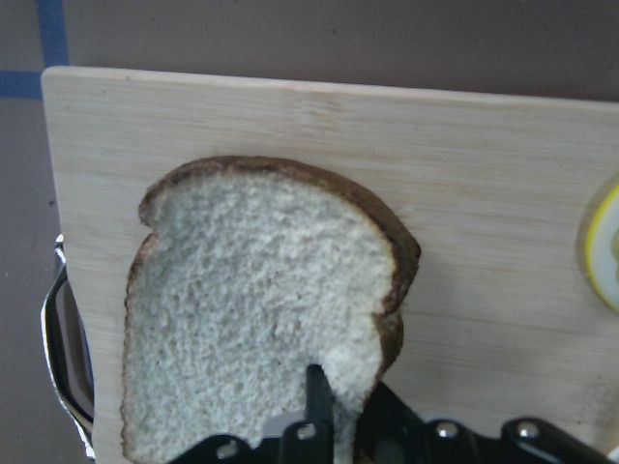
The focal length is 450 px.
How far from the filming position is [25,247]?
192 mm

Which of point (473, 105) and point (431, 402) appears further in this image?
point (431, 402)

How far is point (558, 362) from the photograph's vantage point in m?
0.156

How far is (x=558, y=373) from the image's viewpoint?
157 mm

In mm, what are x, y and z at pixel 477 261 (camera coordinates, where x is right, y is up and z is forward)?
(54, -10, 147)

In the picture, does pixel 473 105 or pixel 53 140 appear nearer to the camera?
pixel 473 105

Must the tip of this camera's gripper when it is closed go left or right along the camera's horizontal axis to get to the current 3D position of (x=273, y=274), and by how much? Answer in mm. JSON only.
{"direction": "left", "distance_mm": 24}

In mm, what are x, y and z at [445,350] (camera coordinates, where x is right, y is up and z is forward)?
(48, -42, 161)

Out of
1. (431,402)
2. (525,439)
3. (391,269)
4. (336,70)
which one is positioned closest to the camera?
(525,439)

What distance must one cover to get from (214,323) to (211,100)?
7.2cm

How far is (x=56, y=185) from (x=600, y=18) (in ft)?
0.610

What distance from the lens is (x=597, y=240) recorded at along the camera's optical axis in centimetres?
13.7

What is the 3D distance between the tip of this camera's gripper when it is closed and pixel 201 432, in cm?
5.3

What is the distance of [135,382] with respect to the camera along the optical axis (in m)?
0.163

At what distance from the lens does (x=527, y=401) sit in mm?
163

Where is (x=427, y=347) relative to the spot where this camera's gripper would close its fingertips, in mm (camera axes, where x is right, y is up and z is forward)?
(30, 16, 1)

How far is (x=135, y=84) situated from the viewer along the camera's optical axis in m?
0.146

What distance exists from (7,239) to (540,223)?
208mm

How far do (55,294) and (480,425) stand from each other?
0.595 feet

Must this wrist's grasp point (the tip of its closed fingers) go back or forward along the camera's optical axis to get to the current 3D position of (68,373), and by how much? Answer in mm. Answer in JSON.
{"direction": "forward", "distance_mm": 50}

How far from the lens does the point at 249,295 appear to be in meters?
0.143

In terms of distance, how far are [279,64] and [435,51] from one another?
5.1cm

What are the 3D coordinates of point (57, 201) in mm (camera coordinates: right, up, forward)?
(-93, 11, 165)

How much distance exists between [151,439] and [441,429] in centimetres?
11.2

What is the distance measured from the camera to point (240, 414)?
15.4 centimetres

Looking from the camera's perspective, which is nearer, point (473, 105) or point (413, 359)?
point (473, 105)

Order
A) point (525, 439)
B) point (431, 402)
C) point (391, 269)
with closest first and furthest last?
1. point (525, 439)
2. point (391, 269)
3. point (431, 402)
